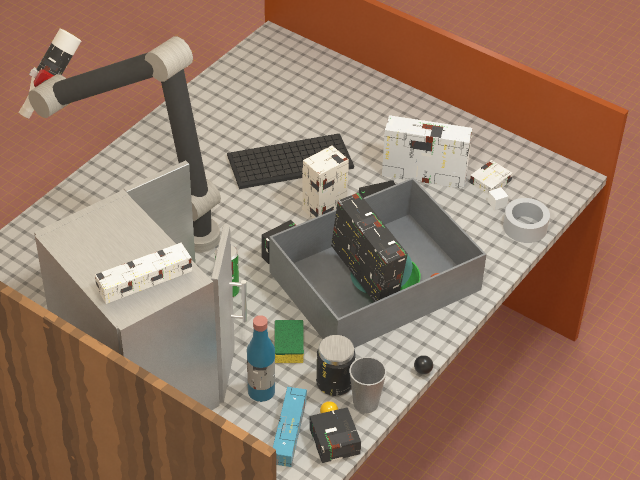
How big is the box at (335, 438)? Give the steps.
True size ≈ 10.4 cm
Opposite edges: (329, 411), (340, 458)
Size in the image = √((340 - 329)² + (458 - 411)²) = 48 px
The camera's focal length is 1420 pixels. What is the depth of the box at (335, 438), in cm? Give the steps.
Distance = focal length × true size / size in the image = 1420 × 10.4 / 48 = 307.7 cm
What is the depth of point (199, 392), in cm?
300.6
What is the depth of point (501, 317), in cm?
413.5
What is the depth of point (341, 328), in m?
3.132
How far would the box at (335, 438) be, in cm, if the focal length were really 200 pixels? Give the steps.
Distance = focal length × true size / size in the image = 200 × 10.4 / 48 = 43.3 cm
